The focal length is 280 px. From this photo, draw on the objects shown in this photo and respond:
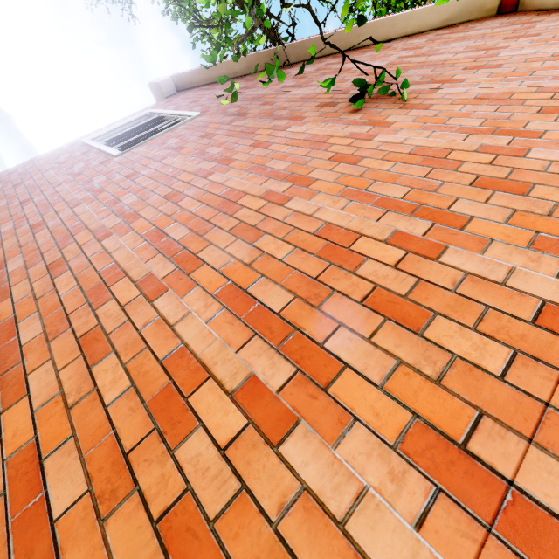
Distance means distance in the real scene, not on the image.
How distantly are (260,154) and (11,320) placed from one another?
2189 millimetres

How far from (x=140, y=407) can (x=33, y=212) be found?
2999 millimetres

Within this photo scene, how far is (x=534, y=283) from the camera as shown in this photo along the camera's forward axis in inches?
41.3

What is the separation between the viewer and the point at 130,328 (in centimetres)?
139

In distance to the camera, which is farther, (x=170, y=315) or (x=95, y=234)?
(x=95, y=234)

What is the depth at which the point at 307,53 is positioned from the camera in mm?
5008

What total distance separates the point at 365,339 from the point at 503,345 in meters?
0.44

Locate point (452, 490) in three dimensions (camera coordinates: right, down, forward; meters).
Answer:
(0.44, 0.54, 0.71)

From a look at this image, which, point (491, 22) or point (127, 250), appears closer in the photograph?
point (127, 250)

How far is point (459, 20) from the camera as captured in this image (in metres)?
4.20

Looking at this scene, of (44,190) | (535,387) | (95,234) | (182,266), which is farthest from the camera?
(44,190)

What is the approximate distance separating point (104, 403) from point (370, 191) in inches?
68.9

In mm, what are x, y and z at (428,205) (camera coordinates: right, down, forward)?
(800, -397, 1502)

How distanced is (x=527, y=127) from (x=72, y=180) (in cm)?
442

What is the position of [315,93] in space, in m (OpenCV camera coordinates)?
(0.45, -2.31, 3.48)

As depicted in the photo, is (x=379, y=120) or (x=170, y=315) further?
(x=379, y=120)

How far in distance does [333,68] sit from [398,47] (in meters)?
0.99

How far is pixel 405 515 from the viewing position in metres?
0.70

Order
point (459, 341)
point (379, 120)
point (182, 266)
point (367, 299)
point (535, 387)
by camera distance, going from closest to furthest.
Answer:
point (535, 387) → point (459, 341) → point (367, 299) → point (182, 266) → point (379, 120)

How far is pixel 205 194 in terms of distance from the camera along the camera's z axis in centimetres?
225

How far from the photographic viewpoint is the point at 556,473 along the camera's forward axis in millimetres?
689

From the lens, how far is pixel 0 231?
277cm

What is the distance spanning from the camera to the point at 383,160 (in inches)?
76.8
